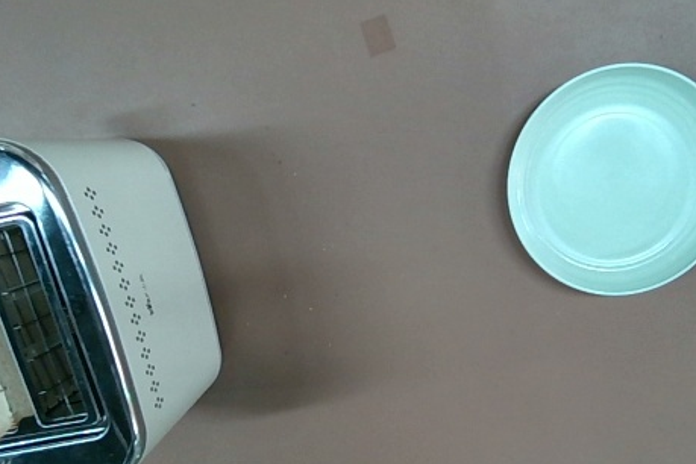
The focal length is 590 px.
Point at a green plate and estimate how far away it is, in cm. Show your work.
Position in the image: (623, 173)
Endpoints: (623, 64), (623, 294)
Apparent size = 294 - 64 = 230 px
Physical size: about 19.9 cm
Distance from the camera = focal length * physical size / apparent size = 590 * 19.9 / 230 = 51.0 cm
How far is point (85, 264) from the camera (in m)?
0.382
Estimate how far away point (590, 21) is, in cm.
49.8
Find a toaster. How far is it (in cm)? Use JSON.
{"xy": [70, 231], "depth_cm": 37.6}
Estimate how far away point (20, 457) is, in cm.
41.2
